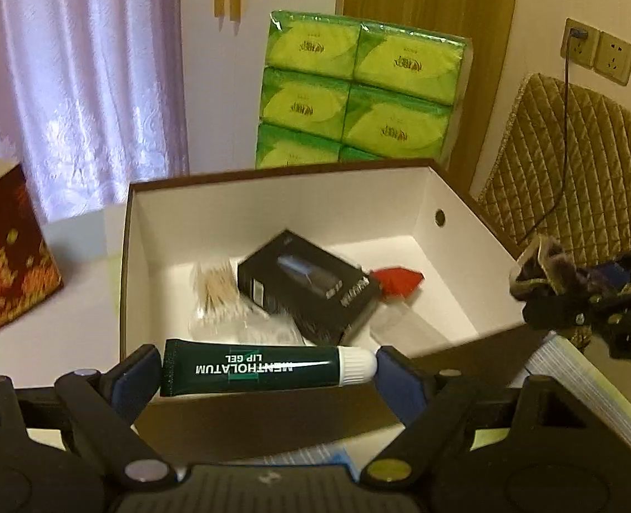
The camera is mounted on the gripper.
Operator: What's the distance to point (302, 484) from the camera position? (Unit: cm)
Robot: ~5.8 cm
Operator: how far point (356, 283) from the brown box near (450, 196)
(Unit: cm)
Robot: ~15.3 cm
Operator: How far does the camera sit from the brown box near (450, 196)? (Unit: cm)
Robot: ~44.9 cm
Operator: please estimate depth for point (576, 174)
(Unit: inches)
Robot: ~28.6 in
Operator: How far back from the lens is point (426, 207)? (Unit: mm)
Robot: ~498 mm
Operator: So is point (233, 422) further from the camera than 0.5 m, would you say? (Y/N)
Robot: N
